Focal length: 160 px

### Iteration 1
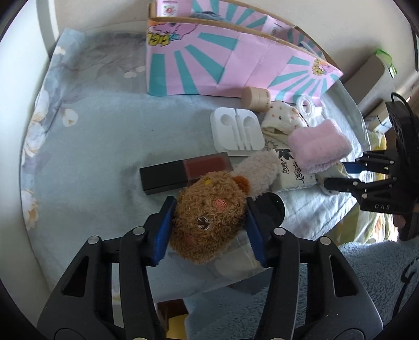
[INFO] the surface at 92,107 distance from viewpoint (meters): 0.151
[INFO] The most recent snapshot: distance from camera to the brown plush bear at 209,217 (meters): 0.100

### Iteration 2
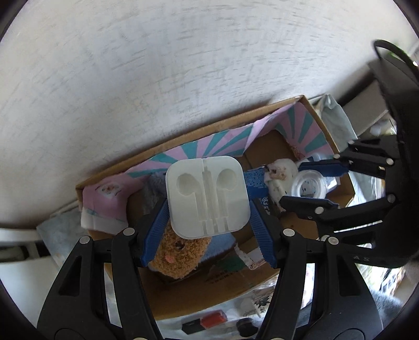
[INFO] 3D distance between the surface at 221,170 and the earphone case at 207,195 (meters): 0.022
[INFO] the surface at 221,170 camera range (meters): 0.118
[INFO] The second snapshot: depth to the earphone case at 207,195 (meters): 0.111
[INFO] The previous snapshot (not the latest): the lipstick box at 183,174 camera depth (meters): 0.142
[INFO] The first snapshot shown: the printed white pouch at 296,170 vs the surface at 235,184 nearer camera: surface at 235,184
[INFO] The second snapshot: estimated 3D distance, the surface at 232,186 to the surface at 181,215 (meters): 0.042
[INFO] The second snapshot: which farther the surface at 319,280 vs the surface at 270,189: surface at 270,189
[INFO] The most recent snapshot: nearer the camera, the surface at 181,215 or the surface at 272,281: surface at 181,215
